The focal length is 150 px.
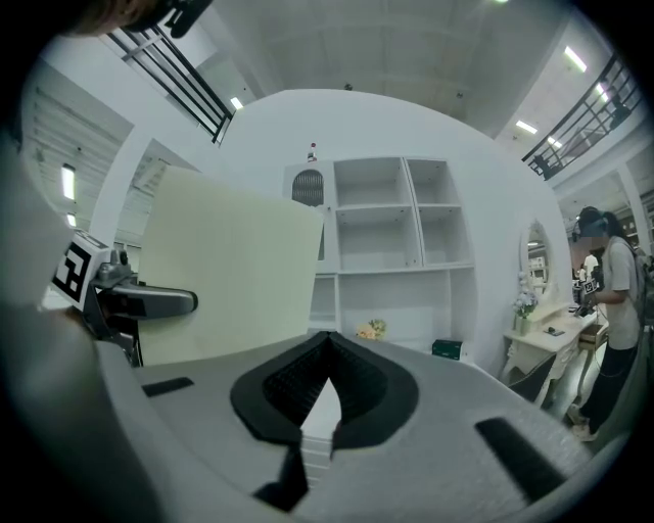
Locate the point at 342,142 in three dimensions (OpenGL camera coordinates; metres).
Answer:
(0.110, 0.942, -1.111)

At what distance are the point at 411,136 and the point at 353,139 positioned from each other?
512 mm

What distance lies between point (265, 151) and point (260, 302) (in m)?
1.570

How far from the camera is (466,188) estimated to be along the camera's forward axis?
2.953 ft

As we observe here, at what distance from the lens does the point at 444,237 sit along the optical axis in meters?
0.870

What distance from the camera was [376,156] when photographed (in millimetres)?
788

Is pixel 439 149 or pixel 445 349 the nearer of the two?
pixel 445 349

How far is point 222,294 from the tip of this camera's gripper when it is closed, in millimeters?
143

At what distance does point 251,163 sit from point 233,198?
1466 mm

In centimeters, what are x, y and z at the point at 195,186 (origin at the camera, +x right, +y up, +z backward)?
(-16.2, 8.4, -14.3)

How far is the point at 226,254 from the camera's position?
0.174 m

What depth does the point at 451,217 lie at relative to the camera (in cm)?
76.8

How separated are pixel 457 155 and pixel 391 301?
4.386 ft

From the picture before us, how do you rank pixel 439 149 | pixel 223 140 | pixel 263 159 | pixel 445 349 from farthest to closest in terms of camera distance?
pixel 223 140 → pixel 263 159 → pixel 439 149 → pixel 445 349

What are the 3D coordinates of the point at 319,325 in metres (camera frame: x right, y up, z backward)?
(-0.051, -0.348, -0.732)

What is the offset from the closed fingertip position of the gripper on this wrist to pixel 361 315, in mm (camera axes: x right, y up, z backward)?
(202, -313, -800)

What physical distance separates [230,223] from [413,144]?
1.467 meters

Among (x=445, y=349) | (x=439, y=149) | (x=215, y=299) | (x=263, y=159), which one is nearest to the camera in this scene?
(x=215, y=299)

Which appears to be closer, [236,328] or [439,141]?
[236,328]

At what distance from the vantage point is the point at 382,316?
2.899 feet

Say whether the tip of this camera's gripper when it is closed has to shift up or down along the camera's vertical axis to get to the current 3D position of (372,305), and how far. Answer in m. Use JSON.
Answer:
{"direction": "down", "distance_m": 0.254}

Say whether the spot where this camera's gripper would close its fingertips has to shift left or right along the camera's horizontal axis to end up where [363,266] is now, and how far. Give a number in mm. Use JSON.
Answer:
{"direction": "right", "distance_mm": 217}

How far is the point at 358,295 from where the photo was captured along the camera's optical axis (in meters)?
0.927

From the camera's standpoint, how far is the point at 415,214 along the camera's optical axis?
70.3 cm

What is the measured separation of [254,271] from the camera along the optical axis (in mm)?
195

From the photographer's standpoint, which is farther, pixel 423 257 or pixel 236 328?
pixel 423 257

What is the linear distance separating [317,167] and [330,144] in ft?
1.679
